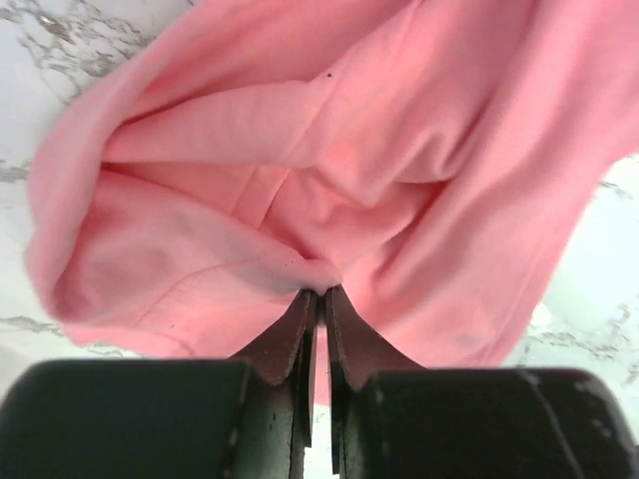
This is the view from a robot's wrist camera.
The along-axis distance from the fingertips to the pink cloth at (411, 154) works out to 1 inch.
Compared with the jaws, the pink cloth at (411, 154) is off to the right.
